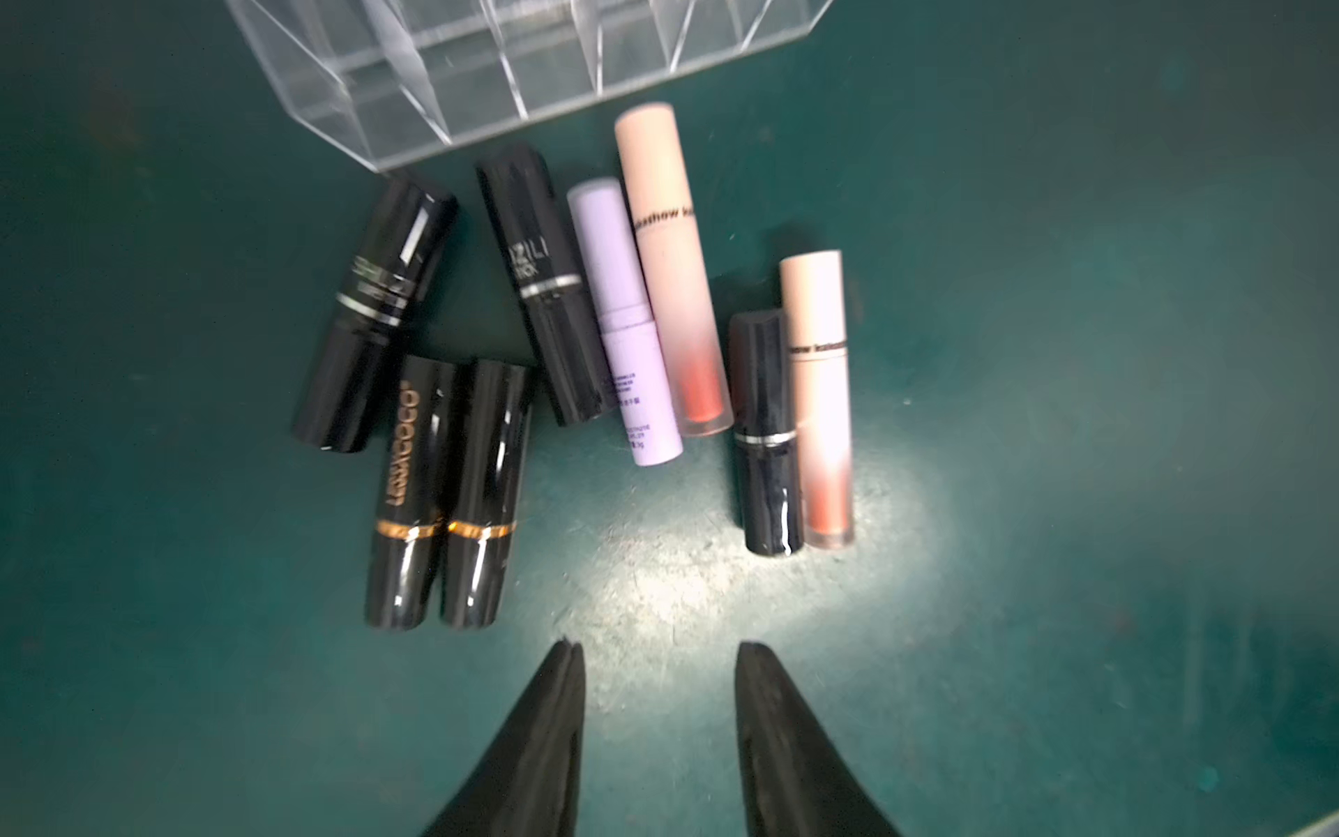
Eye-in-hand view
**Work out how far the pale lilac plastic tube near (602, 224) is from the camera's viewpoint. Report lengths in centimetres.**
I'd estimate 14.0 centimetres.

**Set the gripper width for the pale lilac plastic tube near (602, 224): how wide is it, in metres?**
Looks like 0.016 metres.

